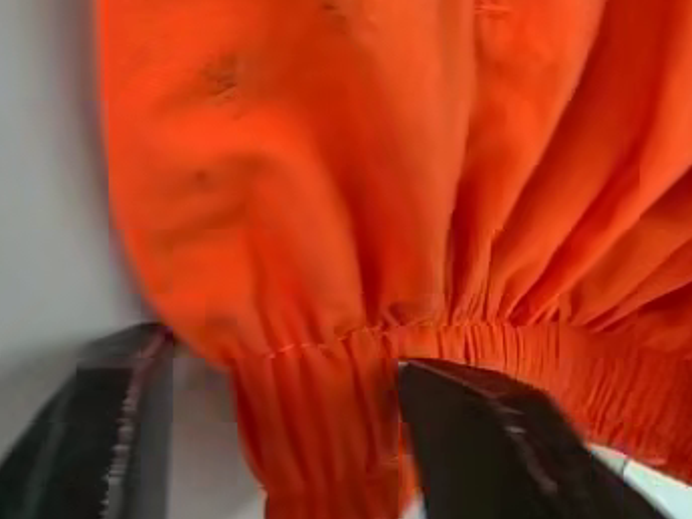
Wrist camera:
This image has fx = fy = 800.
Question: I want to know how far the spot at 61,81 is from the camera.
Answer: ~8.7 centimetres

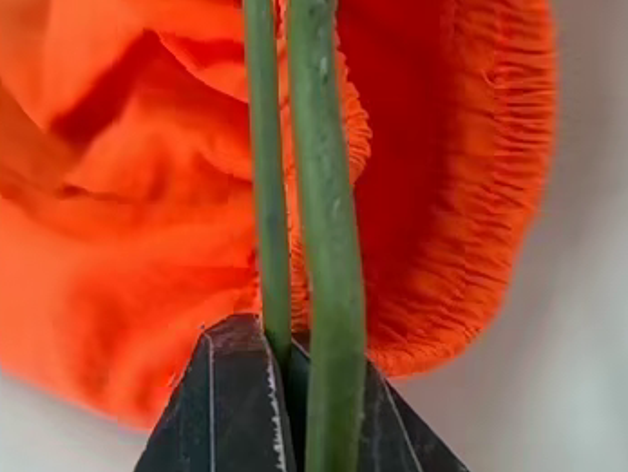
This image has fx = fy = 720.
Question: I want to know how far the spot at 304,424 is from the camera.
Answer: ~6.9 centimetres

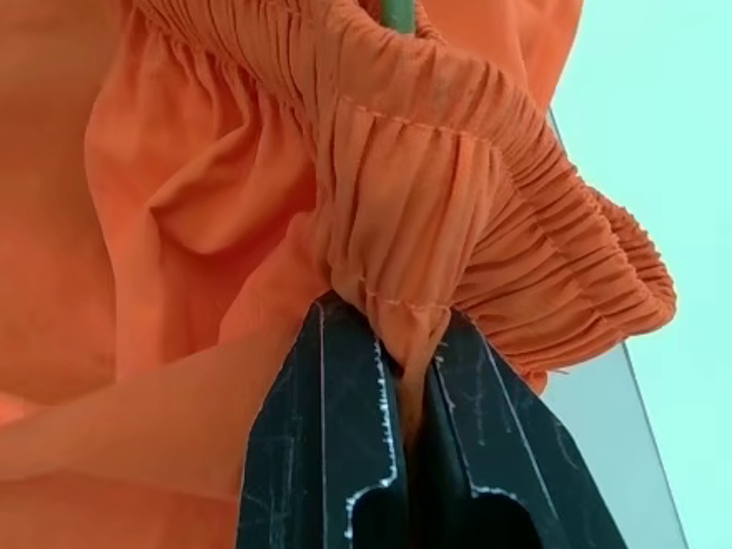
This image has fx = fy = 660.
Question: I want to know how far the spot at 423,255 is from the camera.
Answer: ~7.4 centimetres

